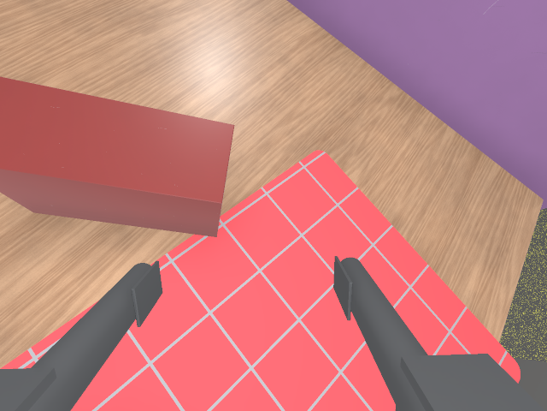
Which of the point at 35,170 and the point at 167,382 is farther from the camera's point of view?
the point at 167,382

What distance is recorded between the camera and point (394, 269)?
0.255m

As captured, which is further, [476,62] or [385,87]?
[385,87]

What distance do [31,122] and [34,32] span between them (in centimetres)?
18.3

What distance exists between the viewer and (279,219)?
0.812ft

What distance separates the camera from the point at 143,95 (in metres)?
0.263

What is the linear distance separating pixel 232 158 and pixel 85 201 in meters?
0.124

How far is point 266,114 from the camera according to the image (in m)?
0.288

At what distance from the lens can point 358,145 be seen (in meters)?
0.300

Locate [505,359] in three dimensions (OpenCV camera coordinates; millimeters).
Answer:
(205, 135, 248)

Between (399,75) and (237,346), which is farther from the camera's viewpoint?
(399,75)

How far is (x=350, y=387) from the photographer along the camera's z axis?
0.693ft

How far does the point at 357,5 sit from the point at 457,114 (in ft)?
0.553

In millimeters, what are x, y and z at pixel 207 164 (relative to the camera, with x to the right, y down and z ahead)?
(-39, -24, 167)

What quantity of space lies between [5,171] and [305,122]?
0.784 feet

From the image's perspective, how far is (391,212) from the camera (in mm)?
278

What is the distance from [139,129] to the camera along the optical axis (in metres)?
0.166
